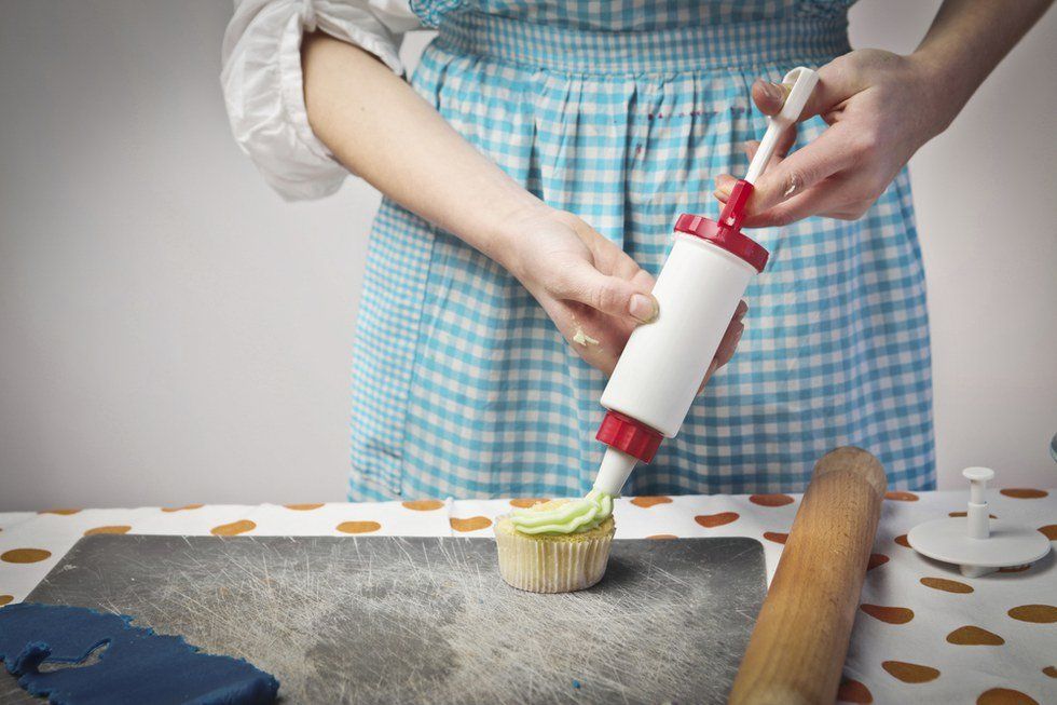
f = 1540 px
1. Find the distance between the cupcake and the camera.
Approx. 852mm.
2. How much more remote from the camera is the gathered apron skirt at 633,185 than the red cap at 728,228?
Approx. 203mm.
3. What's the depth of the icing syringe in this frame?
Approx. 840mm.
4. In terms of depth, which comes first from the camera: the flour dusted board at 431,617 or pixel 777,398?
The flour dusted board at 431,617.
